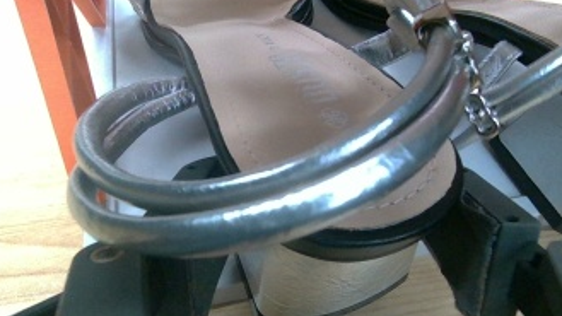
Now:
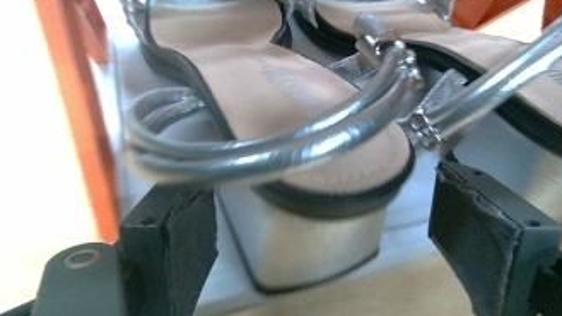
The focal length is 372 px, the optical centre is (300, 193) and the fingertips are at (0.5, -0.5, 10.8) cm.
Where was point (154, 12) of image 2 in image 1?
out of view
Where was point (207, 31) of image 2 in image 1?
[213, 3]
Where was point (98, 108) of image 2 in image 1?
[86, 77]
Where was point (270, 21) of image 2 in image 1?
out of view
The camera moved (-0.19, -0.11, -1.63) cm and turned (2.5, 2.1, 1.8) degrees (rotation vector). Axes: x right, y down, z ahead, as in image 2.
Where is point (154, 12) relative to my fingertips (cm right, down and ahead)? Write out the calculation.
In image 1: out of view, so can't triangulate
Depth ≈ 20.4 cm
Right of the camera = (x − centre x) × depth / focal length = (154 − 300) × 20.4 / 372 = -8.0 cm
Down from the camera = (y − centre y) × depth / focal length = (12 − 193) × 20.4 / 372 = -9.9 cm
From the fingertips = (right, down, depth) − fingertips = (-8.0, -9.9, 20.4) − (0.5, -0.5, 10.8) = (-8.5, -9.4, 9.6) cm
Between the fingers? no
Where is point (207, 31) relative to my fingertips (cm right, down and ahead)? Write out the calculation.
In image 1: (213, 3)
Lens distortion: small
Corrected for the turn = (213, 3) rotated by (-2.5, -2.1, -1.8) degrees = (195, 24)
Parallax in x = 195 − 207 = -12 px
Pixels from centre = 195 − 300 = -105 px
Depth = (focal length × move right − pixels from centre × move ahead) / parallax = (372 × (-0.19) − (-105) × (-1.63)) / (-12) = (-70.68 − 171.15) / (-12) = -241.83 / (-12) = 20.2 cm
Right of the camera = (x − centre x) × depth / focal length = (207 − 300) × 20.2 / 372 = -5.0 cm
Down from the camera = (y − centre y) × depth / focal length = (31 − 193) × 20.2 / 372 = -8.8 cm
From the fingertips = (right, down, depth) − fingertips = (-5.0, -8.8, 20.2) − (0.5, -0.5, 10.8) = (-5.5, -8.3, 9.4) cm
Between the fingers? no
